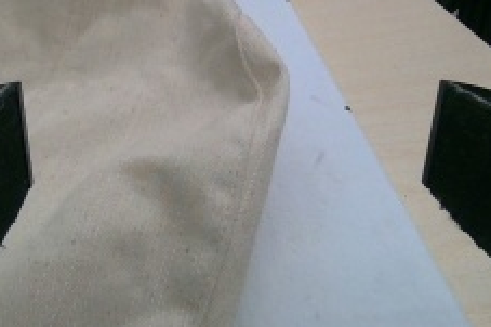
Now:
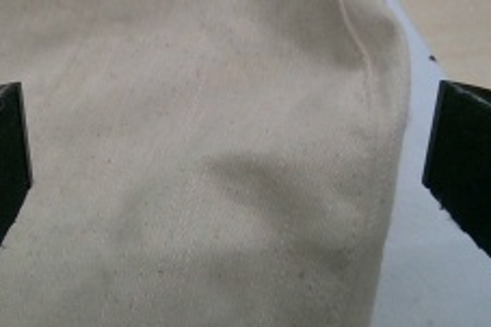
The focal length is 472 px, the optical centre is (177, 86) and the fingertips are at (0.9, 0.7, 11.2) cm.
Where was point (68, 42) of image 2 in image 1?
[31, 86]
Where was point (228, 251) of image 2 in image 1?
[130, 230]
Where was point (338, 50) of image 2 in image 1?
[241, 89]
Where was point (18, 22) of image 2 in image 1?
out of view
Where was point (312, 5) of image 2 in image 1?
[222, 54]
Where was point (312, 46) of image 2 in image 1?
[224, 87]
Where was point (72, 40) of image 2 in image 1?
[35, 84]
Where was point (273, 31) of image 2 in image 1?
[196, 77]
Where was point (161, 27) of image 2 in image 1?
[108, 74]
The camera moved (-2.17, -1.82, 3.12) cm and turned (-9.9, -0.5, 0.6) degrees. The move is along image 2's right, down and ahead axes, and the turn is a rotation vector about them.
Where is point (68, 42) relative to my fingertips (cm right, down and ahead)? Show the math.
In image 1: (31, 86)
Lens distortion: small
Corrected for the turn = (31, 86) rotated by (9.9, 0.5, -0.6) degrees = (33, 5)
Parallax in y = 5 - 42 = -37 px
Pixels from centre = 5 - 86 = -81 px
Depth = (focal length · move down - pixels from centre · move ahead) / parallax = (472 · (-1.82) - (-81) · 3.12) / (-37) = (-859.04 - (-252.72)) / (-37) = -606.32 / (-37) = 16.4 cm
Right of the camera = (x - centre x) · depth / focal length = (68 - 177) · 16.4 / 472 = -3.8 cm
Down from the camera = (y - centre y) · depth / focal length = (42 - 86) · 16.4 / 472 = -1.5 cm
Offset = (right, down, depth) - fingertips = (-3.8, -1.5, 16.4) - (0.9, 0.7, 11.2) = (-4.7, -2.2, 5.2) cm
Would the fingertips close on that exact spot? no
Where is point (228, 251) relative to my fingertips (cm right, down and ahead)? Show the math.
In image 1: (130, 230)
Lens distortion: small
Corrected for the turn = (130, 230) rotated by (9.9, 0.5, -0.6) degrees = (137, 145)
Parallax in y = 145 - 251 = -106 px
Pixels from centre = 145 - 86 = 59 px
Depth = (focal length · move down - pixels from centre · move ahead) / parallax = (472 · (-1.82) - 59 · 3.12) / (-106) = (-859.04 - 184.08) / (-106) = -1043.12 / (-106) = 9.8 cm
Right of the camera = (x - centre x) · depth / focal length = (228 - 177) · 9.8 / 472 = 1.1 cm
Down from the camera = (y - centre y) · depth / focal length = (251 - 86) · 9.8 / 472 = 3.4 cm
Offset = (right, down, depth) - fingertips = (1.1, 3.4, 9.8) - (0.9, 0.7, 11.2) = (0.2, 2.7, -1.4) cm
Would the fingertips close on that exact spot? no
